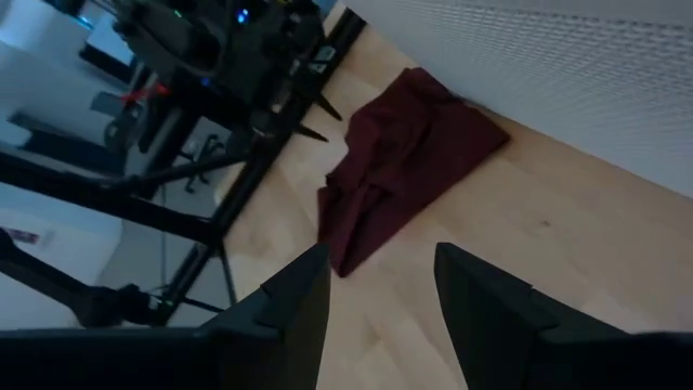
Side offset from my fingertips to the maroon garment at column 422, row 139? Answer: right 7.1 centimeters
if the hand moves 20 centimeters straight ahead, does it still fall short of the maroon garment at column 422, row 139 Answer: yes
